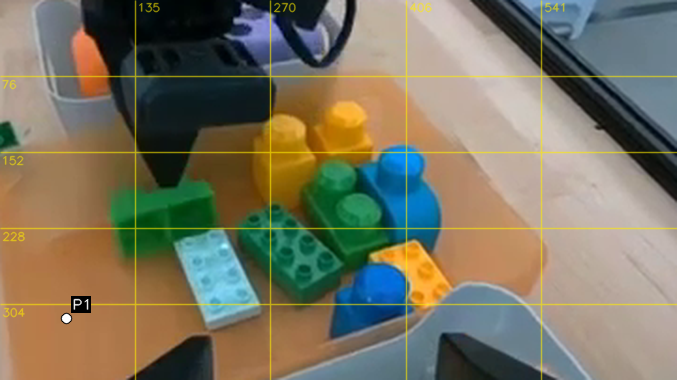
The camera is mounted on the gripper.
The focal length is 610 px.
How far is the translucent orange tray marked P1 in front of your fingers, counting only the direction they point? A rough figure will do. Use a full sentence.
Moving straight along its axis, the tool tip reaches the level of the translucent orange tray marked P1 after 0.22 m.
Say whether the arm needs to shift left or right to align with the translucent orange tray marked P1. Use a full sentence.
Horizontally, the translucent orange tray marked P1 is offset from the gripper to the left.
